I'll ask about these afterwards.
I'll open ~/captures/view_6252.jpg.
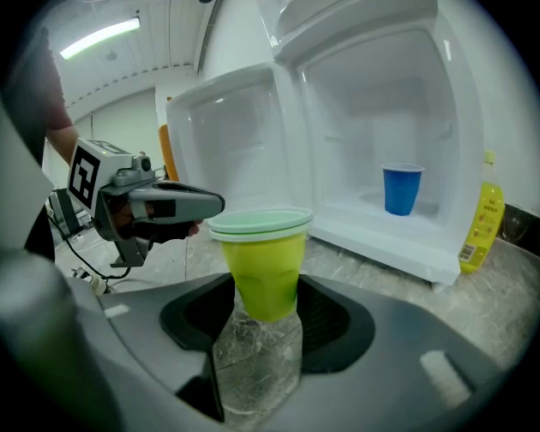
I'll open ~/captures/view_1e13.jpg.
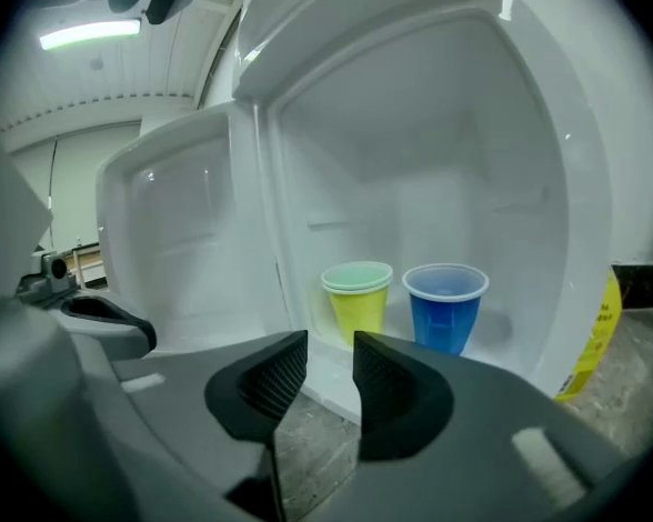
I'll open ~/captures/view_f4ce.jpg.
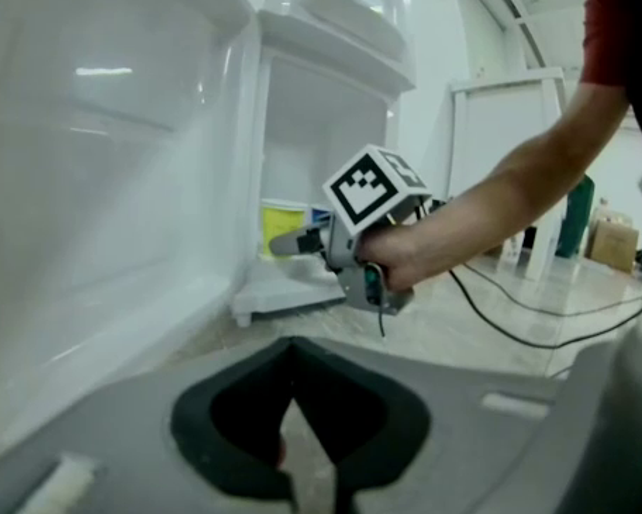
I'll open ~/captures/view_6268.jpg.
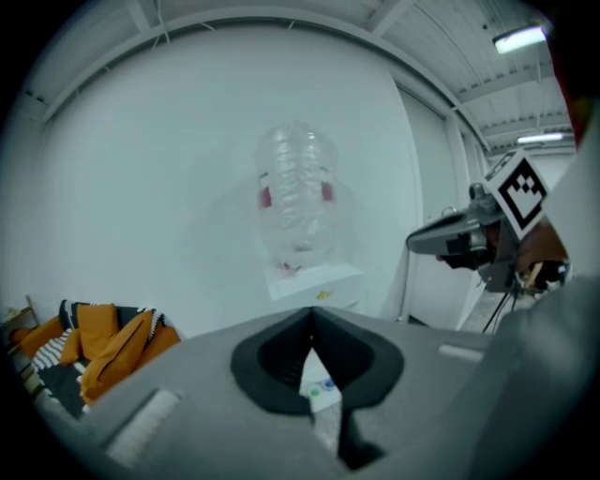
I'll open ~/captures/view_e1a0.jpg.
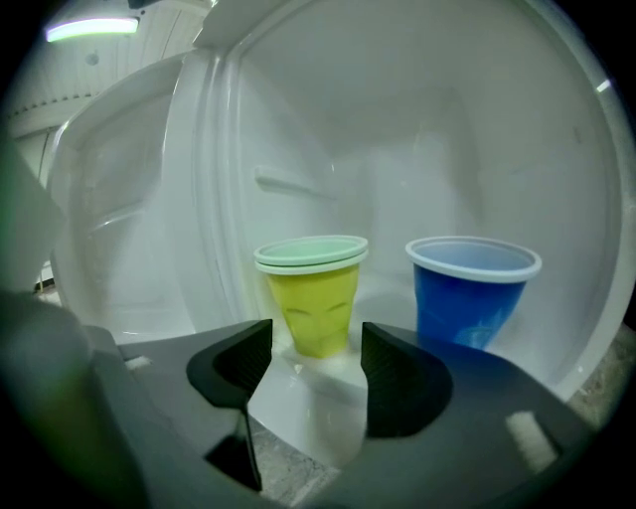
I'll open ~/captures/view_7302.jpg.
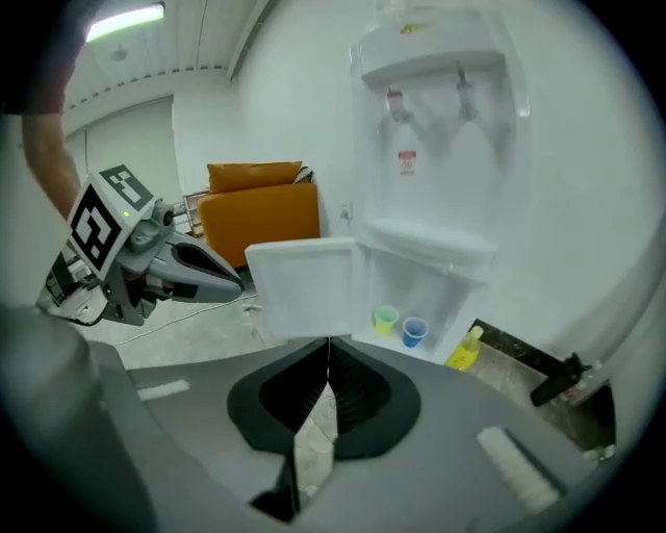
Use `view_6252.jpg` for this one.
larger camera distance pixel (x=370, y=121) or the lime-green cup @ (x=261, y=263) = pixel (x=370, y=121)
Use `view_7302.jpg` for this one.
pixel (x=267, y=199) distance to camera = 764 mm
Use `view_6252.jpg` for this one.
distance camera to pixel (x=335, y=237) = 221 mm
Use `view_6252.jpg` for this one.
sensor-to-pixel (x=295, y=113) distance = 209 mm
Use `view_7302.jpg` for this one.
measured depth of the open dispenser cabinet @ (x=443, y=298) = 437 mm
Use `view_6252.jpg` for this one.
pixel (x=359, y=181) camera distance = 311 mm
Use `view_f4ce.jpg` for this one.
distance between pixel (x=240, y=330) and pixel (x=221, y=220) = 144 mm
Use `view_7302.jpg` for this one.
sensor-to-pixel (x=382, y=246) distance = 308 mm
